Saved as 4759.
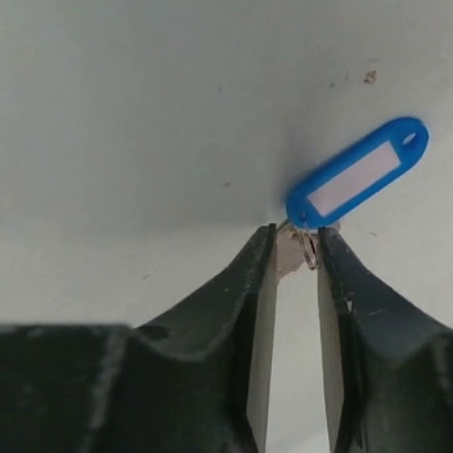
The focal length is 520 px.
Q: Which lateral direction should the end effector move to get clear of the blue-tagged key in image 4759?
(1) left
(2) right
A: (1)
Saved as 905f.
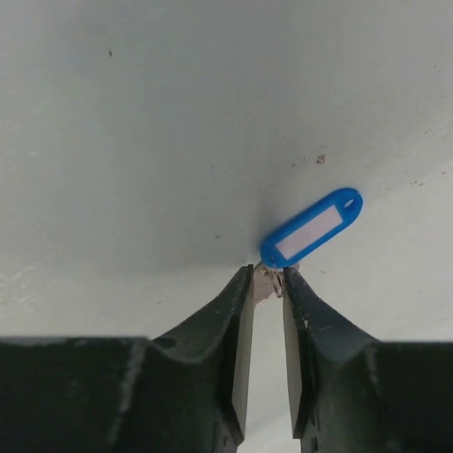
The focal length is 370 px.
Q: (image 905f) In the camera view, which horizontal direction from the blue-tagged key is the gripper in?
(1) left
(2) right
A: (1)
